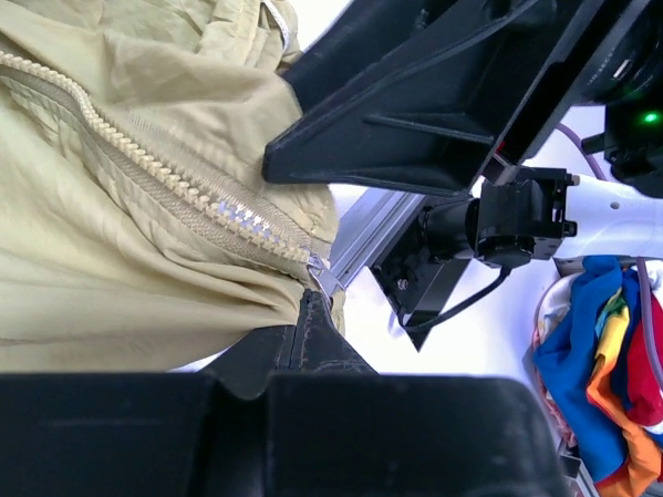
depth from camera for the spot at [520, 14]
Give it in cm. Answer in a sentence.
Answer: The distance from the camera to the spot at [520, 14] is 12.1 centimeters.
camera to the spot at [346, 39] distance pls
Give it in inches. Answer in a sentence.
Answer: The spot at [346, 39] lies at roughly 5.7 inches from the camera.
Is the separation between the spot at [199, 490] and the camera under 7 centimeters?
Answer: yes
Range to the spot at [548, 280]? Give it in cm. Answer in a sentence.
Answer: Looking through the camera, the spot at [548, 280] is about 70.6 centimeters away.
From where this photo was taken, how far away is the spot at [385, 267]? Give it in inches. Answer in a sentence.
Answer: The spot at [385, 267] lies at roughly 17.4 inches from the camera.
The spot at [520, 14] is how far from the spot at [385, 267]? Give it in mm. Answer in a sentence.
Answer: The direct distance between the spot at [385, 267] and the spot at [520, 14] works out to 331 millimeters.
